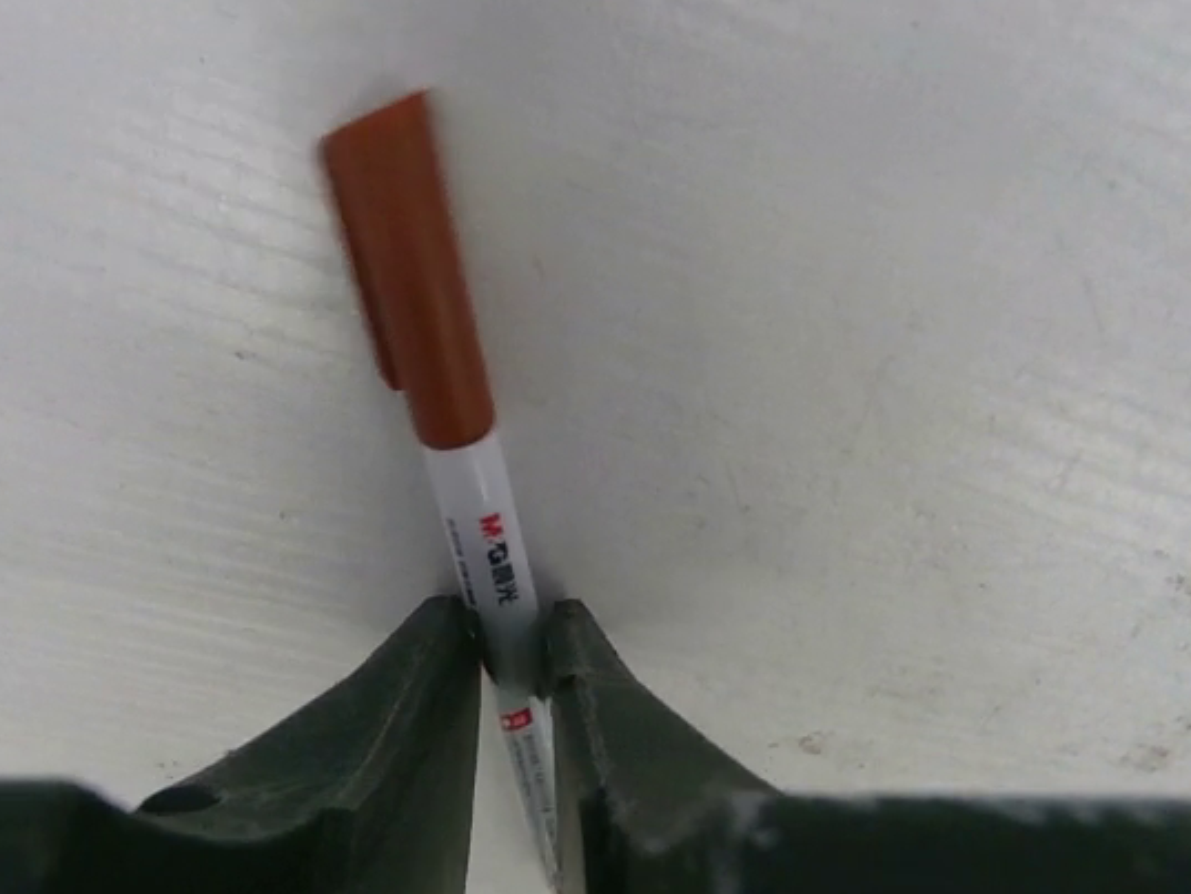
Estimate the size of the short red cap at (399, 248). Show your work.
Actual size ~ 4.1 cm
Edge pixels: (371, 114), (443, 448)
Apparent size = sqrt((443 - 371)**2 + (448 - 114)**2) = 342 px
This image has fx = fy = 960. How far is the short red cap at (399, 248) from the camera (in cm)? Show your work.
Depth = focal length * actual size / apparent size = 960 * 4.1 / 342 = 11.5 cm
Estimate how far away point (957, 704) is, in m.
0.163
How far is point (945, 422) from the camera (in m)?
0.133
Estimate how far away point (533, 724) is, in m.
0.157
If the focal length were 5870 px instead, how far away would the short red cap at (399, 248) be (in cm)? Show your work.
Depth = focal length * actual size / apparent size = 5870 * 4.1 / 342 = 70.4 cm
